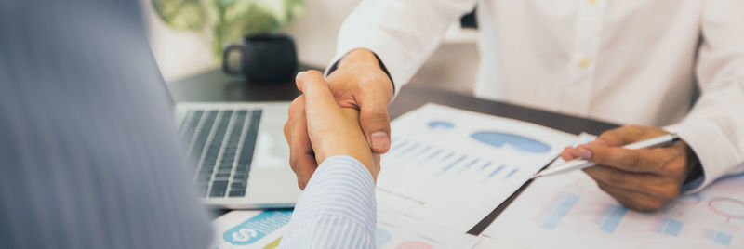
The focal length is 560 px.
[request] What depth does the camera see the black coffee mug at?
[reply] 0.889 meters
[request] how far away is the white pen from the camera in this shot
[reply] 0.519 meters
[request] What's the difference between how far the spot at pixel (622, 5) is and how far the spot at pixel (49, 32) is from the camera?
[reply] 0.596 meters
[request] So how far away from us is the document with charts at (460, 163) in this picture?
[reply] 0.591 meters
[request] Determine whether the spot at pixel (34, 179) is positioned at a distance of less than 0.5 meters from the camera.
[reply] yes
[request] Measure how far the black coffee mug at (262, 58) and the white pen at (588, 164) are from each other.
[reply] 0.545 meters
[request] Please tell me the depth of the spot at pixel (2, 145) as seen from the camera.
[reply] 0.215 meters
